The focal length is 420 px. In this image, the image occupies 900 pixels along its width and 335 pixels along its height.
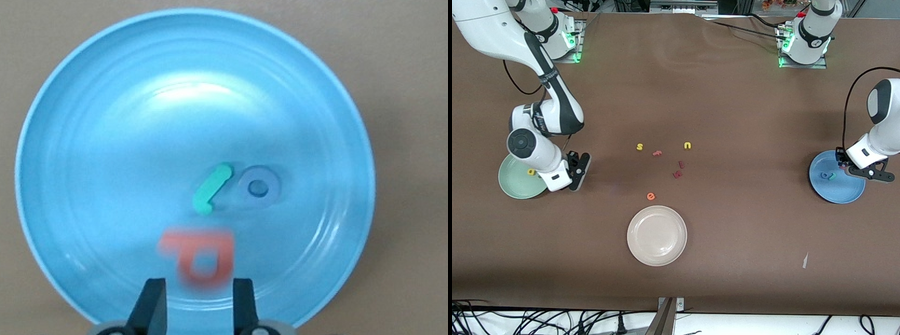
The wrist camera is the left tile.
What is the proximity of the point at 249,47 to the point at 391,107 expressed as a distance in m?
0.090

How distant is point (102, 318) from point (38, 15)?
7.14 inches

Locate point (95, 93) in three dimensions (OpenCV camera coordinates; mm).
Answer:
(-73, -42, 235)

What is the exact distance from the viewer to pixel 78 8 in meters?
0.234

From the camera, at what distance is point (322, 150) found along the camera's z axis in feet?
0.770

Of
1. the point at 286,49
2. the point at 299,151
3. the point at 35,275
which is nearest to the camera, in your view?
the point at 286,49

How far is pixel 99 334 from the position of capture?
122 mm

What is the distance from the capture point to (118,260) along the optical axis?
25.8 centimetres

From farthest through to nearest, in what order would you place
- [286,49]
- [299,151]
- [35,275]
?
1. [35,275]
2. [299,151]
3. [286,49]

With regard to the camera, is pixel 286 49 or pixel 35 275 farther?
pixel 35 275

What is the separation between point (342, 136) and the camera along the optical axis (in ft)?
0.745

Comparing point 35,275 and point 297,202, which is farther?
point 35,275

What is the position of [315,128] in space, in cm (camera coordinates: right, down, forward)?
(5.1, -2.2, 23.2)

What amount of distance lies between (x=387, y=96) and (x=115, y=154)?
161 millimetres

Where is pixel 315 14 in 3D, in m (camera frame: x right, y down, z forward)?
(0.051, -0.086, 0.230)

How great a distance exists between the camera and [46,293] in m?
0.275

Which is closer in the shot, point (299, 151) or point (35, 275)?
point (299, 151)

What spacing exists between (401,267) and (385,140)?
8.1 centimetres

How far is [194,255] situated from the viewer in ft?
0.834

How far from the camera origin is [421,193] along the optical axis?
25.0 cm

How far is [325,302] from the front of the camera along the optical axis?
238mm

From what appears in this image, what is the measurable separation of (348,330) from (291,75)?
166mm

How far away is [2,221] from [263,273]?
16.7cm
